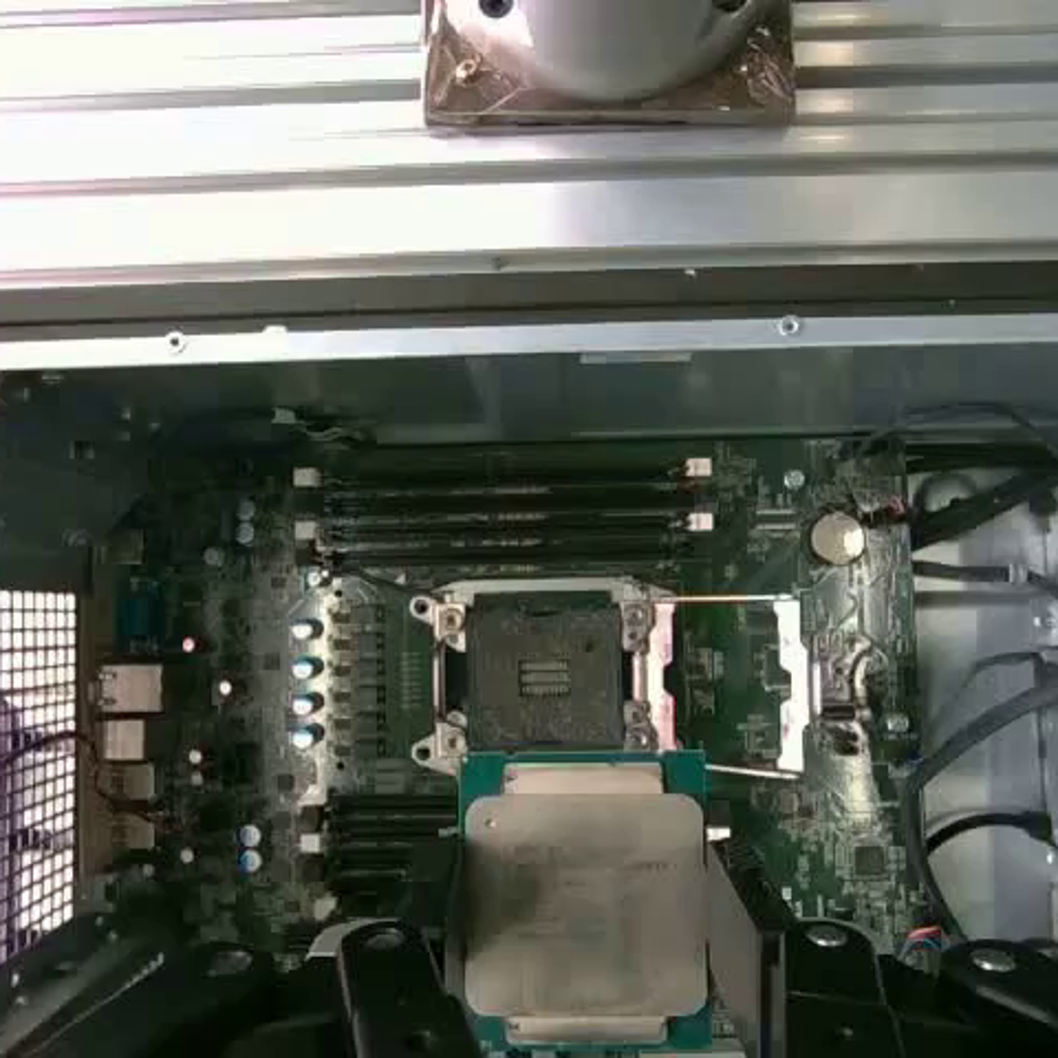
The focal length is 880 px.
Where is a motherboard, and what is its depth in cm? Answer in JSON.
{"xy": [355, 616], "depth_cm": 33.8}
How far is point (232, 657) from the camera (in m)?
0.339
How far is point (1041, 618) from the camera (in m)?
0.346
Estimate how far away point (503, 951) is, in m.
0.154
